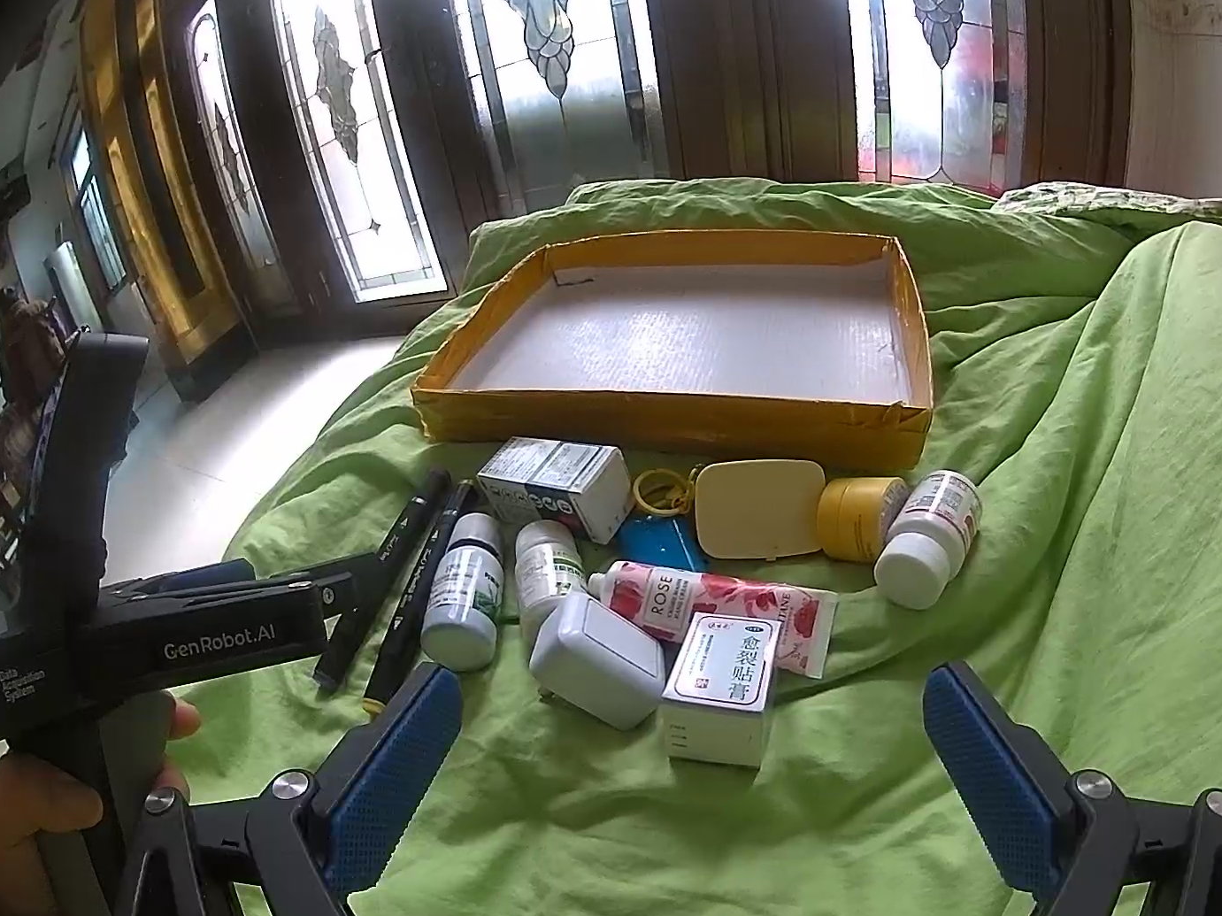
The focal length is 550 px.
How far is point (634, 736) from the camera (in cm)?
19.6
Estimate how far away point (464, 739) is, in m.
0.198
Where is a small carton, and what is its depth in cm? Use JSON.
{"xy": [717, 716], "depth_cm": 16.9}
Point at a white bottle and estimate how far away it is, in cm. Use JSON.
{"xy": [933, 532], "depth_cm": 20.3}
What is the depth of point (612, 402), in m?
0.281
